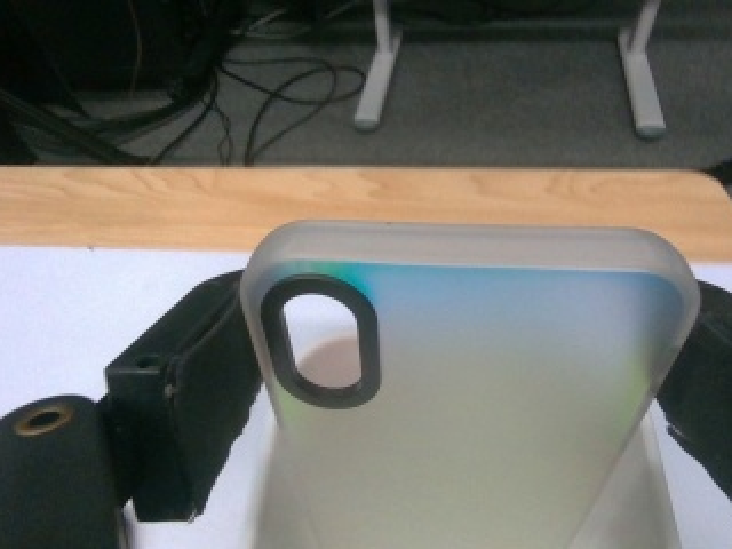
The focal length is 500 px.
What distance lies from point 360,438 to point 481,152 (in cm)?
127.7

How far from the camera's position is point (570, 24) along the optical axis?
1.592 metres

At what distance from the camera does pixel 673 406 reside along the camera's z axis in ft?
0.269

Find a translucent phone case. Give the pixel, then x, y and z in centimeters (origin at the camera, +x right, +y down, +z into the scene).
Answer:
[467,378], at (1.6, 1.7, 7.9)

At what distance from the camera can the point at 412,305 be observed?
0.072 m

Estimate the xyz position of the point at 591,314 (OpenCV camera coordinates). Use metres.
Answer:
(0.032, 0.006, 0.069)

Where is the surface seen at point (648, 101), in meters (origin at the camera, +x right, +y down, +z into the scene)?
(0.747, -0.457, 1.256)

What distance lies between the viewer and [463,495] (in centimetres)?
9.7

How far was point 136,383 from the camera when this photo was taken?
67mm

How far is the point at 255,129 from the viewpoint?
56.85 inches

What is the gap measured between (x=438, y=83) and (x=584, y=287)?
1536mm

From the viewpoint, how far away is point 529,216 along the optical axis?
31.0cm

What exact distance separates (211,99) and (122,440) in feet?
5.414

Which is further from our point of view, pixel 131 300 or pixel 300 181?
pixel 300 181

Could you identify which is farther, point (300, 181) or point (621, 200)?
point (300, 181)

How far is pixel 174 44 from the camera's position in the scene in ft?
4.531

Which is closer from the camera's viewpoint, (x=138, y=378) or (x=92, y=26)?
(x=138, y=378)

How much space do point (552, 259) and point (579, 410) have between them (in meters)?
0.030
